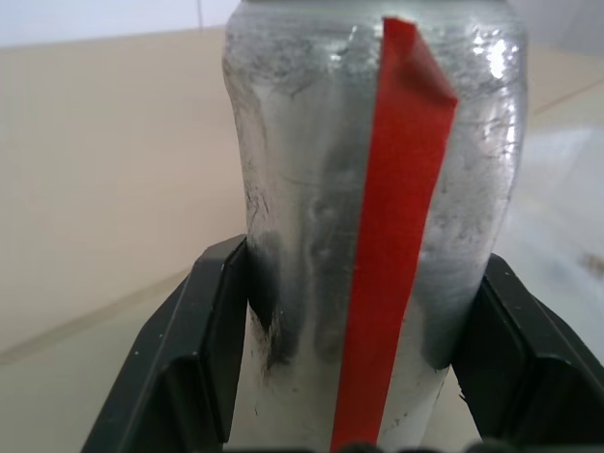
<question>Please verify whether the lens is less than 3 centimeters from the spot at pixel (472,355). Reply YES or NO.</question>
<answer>NO</answer>
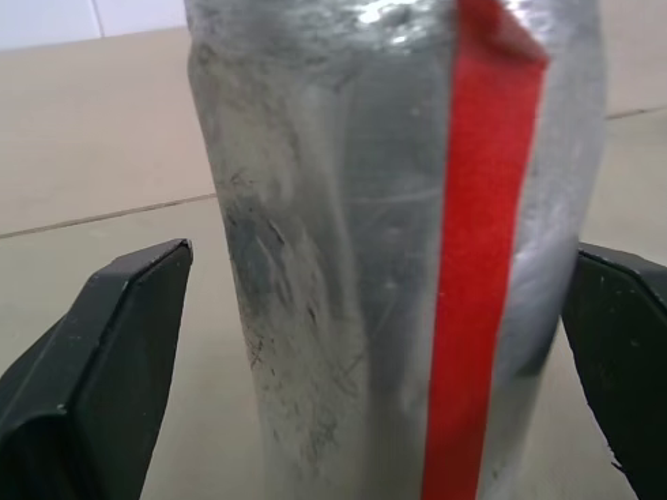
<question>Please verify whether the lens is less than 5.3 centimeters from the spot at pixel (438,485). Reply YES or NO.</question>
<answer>NO</answer>
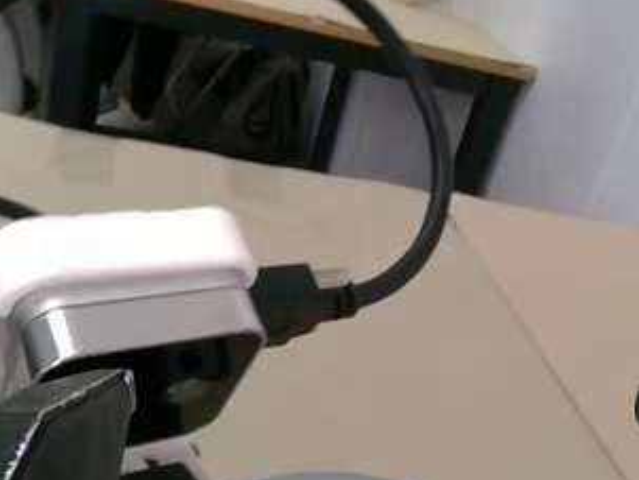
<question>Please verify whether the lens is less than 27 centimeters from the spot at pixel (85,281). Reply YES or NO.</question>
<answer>YES</answer>
